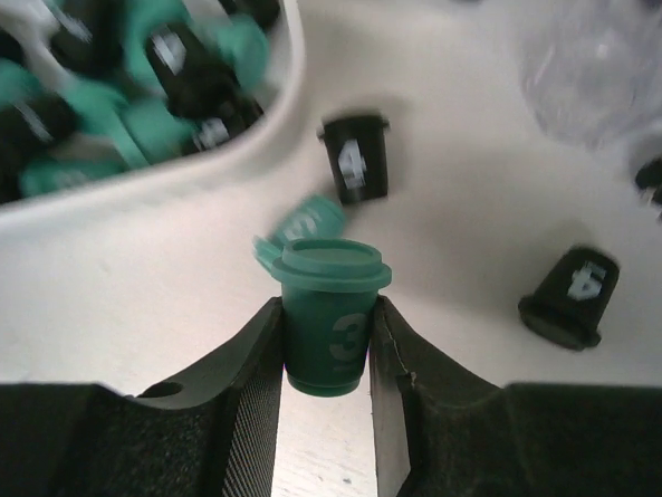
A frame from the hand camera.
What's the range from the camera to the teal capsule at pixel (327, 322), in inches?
4.7 in
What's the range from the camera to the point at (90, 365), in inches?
9.2 in
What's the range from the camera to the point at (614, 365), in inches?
8.3 in
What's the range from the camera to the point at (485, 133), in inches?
9.1 in
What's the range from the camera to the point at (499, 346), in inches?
8.6 in
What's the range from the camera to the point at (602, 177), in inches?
8.8 in
